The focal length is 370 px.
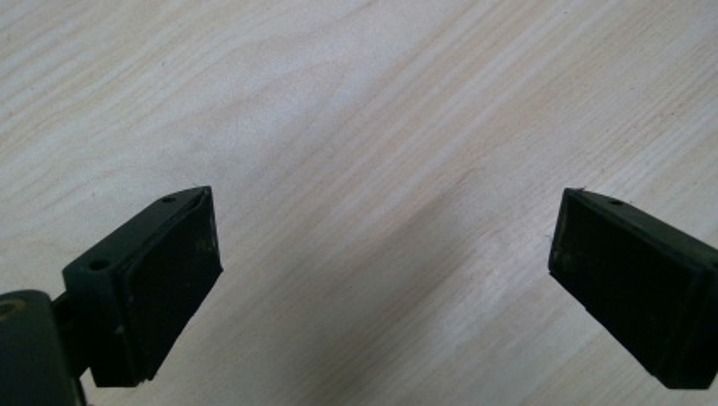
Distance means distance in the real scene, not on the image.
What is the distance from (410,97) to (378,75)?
1.4 cm

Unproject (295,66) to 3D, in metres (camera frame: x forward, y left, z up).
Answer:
(0.134, 0.023, 0.050)

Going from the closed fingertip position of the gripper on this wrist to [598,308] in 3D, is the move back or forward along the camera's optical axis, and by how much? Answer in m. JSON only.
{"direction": "back", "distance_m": 0.030}

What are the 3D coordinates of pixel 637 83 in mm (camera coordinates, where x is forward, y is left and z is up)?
(141, -107, 46)

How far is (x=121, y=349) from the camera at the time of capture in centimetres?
6.1

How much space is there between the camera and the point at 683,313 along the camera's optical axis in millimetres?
63

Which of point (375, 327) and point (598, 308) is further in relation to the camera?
point (375, 327)

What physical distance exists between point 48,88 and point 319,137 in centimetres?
9.7

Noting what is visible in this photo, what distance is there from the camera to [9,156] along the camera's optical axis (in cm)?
12.6

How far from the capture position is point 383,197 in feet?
0.434

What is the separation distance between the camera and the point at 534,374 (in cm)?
13.0

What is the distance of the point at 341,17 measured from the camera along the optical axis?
0.448 ft

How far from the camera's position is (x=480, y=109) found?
0.449 feet

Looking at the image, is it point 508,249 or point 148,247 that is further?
point 508,249

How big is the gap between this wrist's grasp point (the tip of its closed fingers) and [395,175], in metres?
0.025

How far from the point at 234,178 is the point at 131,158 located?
0.037m

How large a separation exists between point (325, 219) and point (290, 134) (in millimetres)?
33

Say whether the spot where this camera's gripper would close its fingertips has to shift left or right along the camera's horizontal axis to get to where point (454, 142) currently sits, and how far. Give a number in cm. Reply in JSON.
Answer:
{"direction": "right", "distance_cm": 2.5}

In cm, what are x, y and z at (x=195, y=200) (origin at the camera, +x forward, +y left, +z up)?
(8.2, 3.6, 0.1)

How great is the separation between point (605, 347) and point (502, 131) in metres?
0.087

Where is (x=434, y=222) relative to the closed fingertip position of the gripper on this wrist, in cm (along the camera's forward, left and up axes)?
(2.1, -1.7, -0.5)

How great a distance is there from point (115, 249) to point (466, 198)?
4.26 inches

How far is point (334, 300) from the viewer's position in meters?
0.129

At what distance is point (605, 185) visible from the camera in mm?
137

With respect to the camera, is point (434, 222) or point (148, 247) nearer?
point (148, 247)
